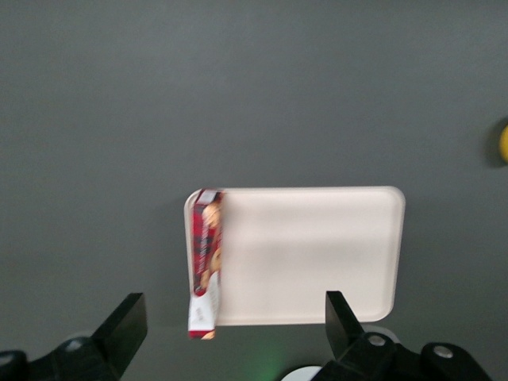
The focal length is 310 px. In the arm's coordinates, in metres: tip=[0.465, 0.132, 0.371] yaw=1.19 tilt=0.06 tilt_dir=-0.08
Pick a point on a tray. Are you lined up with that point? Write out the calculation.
Tray: pixel (317, 254)
Spot straight below the gripper: (243, 181)
Error right in the picture ≈ 0.123 m
Error up in the picture ≈ -0.131 m
Picture right, in the arm's axes = (cos(yaw), sin(yaw)) = (cos(1.19), sin(1.19)) = (0.372, 0.928)
Picture up, in the arm's axes = (-sin(yaw), cos(yaw)) = (-0.928, 0.372)
Move = error right × picture right + error up × picture up = 0.123 × (0.372, 0.928) + (-0.131) × (-0.928, 0.372) = (0.167, 0.065) m
Goal = tip + move = (0.465, 0.132) + (0.167, 0.065) = (0.632, 0.197) m
Distance to move = √(0.167² + 0.065²) = 0.179 m
Lined up (within 0.02 m)? 0.179 ≥ 0.02, so no
